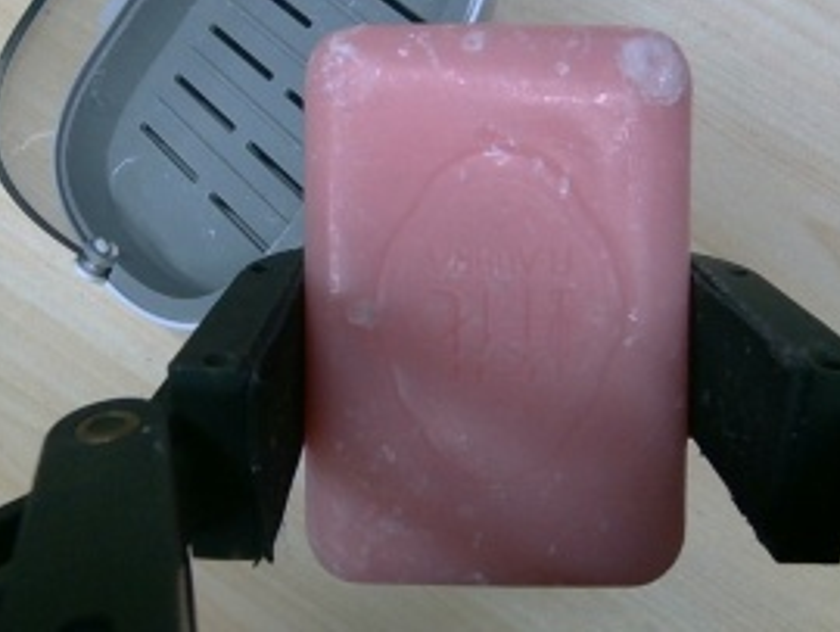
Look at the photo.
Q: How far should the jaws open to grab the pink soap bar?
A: 5 centimetres.
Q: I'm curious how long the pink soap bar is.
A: 7 centimetres.
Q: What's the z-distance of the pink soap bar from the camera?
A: 8 centimetres.
